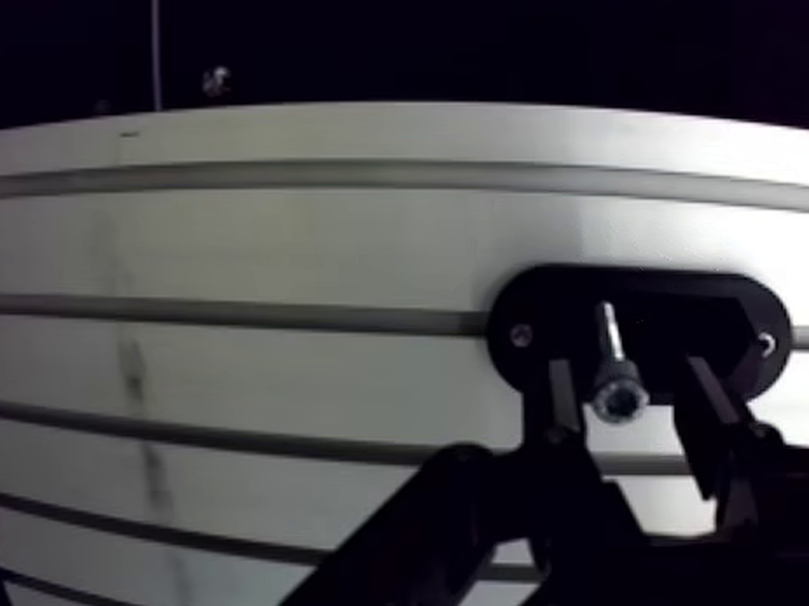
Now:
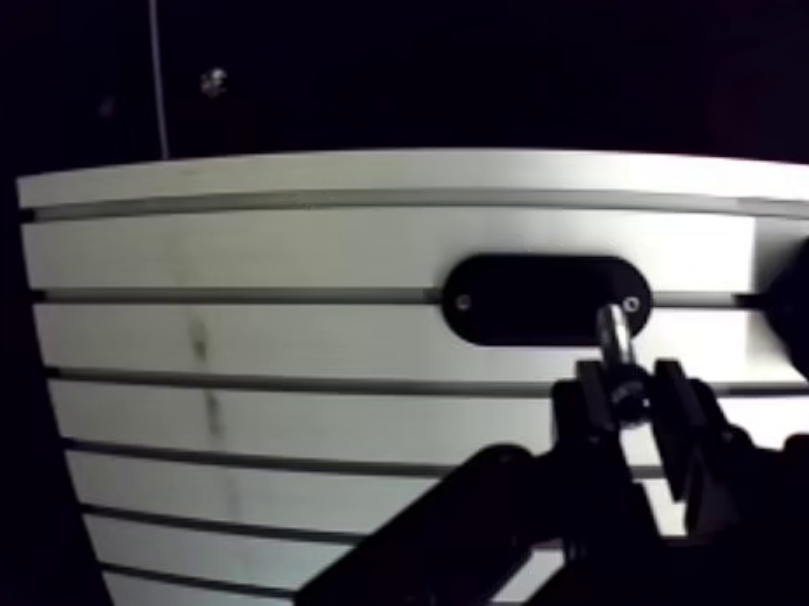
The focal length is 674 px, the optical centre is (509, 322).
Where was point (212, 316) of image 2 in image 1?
[151, 341]
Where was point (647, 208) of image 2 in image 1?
[781, 207]
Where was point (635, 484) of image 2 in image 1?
on the gripper
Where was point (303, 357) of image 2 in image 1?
[276, 405]
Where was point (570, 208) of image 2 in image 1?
[671, 200]
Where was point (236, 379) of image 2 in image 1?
[185, 431]
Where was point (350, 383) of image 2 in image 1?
[343, 445]
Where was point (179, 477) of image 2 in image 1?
[114, 552]
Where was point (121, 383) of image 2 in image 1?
[39, 423]
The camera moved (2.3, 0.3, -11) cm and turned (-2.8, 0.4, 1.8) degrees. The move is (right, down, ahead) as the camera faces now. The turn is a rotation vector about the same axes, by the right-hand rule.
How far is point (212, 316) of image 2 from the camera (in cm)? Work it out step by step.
Match in image 1: (151, 341)
Lens distortion: too large to triangulate
Estimated depth ~ 34.1 cm
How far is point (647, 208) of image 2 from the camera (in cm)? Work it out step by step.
Match in image 1: (781, 207)
Lens distortion: too large to triangulate
Estimated depth ~ 32.7 cm
